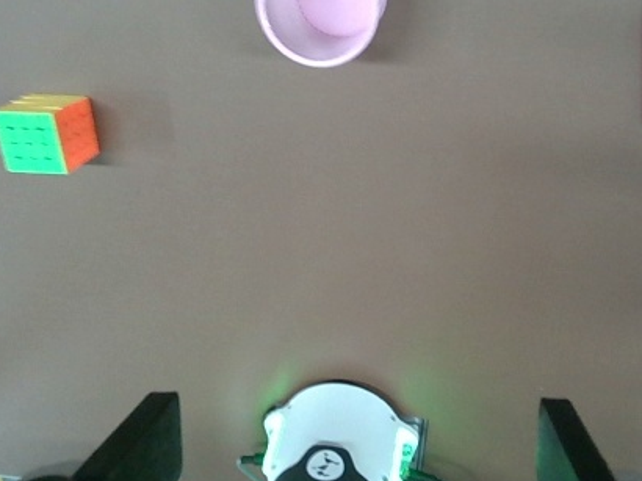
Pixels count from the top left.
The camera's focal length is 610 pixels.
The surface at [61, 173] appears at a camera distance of 23.7 in.
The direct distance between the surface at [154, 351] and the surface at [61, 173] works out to 10.2 in.
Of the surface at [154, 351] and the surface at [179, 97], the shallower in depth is the surface at [179, 97].
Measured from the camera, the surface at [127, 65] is 23.4 in away.
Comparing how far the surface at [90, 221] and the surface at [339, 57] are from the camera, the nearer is the surface at [339, 57].
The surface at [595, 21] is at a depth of 19.2 in.
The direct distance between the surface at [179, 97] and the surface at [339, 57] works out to 8.3 in.
